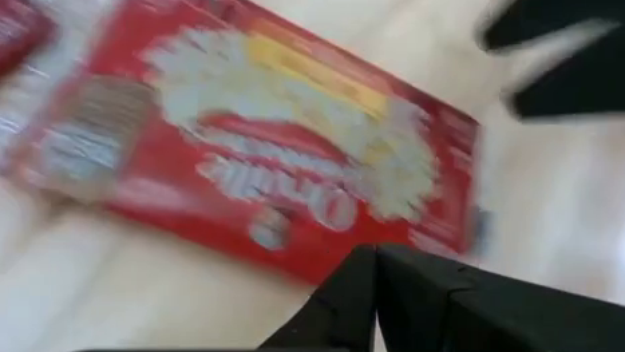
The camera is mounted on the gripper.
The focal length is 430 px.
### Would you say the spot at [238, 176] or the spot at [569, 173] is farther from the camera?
The spot at [569, 173]

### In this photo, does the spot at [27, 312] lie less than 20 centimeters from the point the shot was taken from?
Yes

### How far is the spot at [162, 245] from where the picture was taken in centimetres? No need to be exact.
~15 centimeters

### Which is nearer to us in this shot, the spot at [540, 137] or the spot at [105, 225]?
The spot at [105, 225]

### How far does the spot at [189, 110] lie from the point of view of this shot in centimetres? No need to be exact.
~16 centimeters

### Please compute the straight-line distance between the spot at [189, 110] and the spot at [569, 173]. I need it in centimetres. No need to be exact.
~21 centimeters

